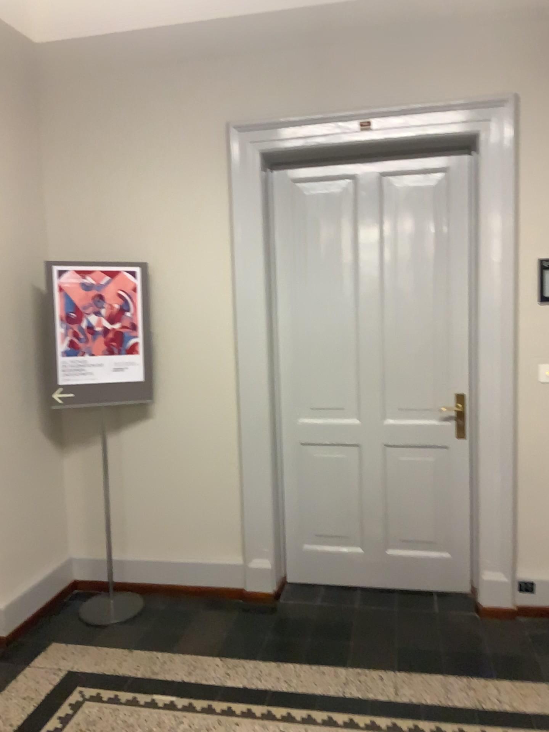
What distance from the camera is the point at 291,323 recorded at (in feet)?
10.9

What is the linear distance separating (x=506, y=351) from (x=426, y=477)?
0.81 metres

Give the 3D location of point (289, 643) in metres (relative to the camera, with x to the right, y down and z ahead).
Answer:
(0.07, 1.31, 2.81)

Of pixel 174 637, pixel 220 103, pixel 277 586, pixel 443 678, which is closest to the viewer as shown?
pixel 443 678

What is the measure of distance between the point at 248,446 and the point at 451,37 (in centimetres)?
222

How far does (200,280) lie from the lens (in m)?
3.22

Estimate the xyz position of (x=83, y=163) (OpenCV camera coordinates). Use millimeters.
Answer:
(-1025, -1049, 3287)

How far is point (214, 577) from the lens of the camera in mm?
3314

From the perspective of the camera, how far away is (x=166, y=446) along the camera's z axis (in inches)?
132

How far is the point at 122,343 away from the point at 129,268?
1.26ft

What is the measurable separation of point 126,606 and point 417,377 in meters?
1.94

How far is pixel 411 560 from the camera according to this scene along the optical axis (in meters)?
3.31

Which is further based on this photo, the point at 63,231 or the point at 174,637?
the point at 63,231

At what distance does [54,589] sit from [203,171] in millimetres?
2331

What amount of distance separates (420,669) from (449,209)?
7.08ft

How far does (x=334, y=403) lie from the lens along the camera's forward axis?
3.31 meters

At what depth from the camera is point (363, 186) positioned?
125 inches

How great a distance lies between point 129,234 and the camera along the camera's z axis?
3.28 m

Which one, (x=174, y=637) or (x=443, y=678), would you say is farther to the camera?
(x=174, y=637)

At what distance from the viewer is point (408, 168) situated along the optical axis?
3.12m

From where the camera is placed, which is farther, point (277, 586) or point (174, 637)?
point (277, 586)

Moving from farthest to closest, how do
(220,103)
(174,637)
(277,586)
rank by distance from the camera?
(277,586), (220,103), (174,637)

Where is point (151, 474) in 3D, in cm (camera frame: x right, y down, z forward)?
(-67, 65, 338)
